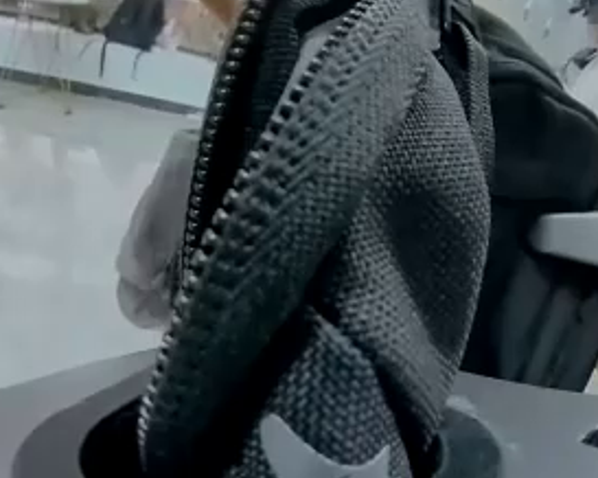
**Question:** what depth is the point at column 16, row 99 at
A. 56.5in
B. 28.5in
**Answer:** A

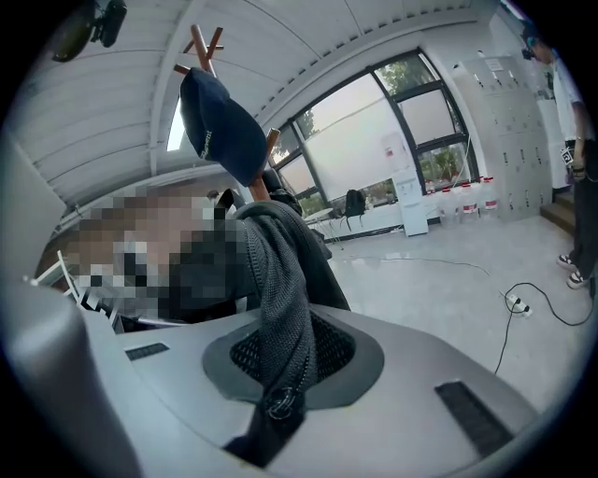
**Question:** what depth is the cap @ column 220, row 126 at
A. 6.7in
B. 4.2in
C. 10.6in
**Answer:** A

